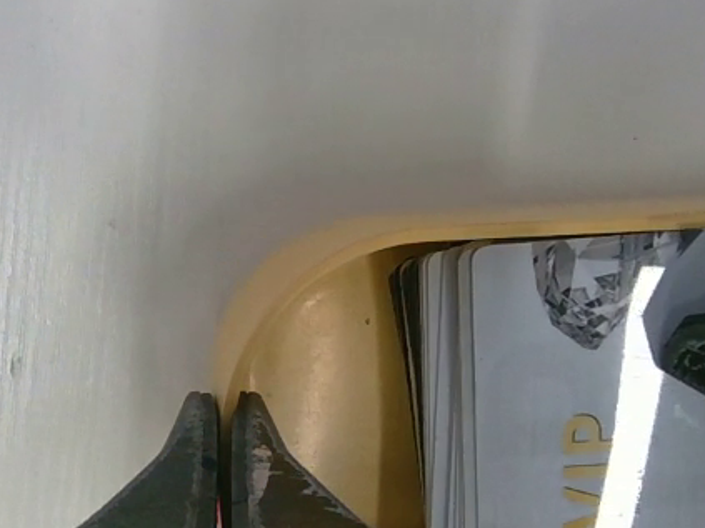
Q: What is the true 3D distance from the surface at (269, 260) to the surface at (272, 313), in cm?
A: Approximately 2.0 cm.
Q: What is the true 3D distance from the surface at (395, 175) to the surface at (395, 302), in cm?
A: Approximately 3.1 cm.
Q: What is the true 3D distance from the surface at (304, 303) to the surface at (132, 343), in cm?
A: Approximately 4.0 cm.
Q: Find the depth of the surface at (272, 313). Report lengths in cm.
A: It's about 14.9 cm away.
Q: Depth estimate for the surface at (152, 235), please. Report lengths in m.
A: Depth: 0.157 m.
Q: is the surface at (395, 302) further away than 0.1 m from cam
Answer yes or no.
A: yes
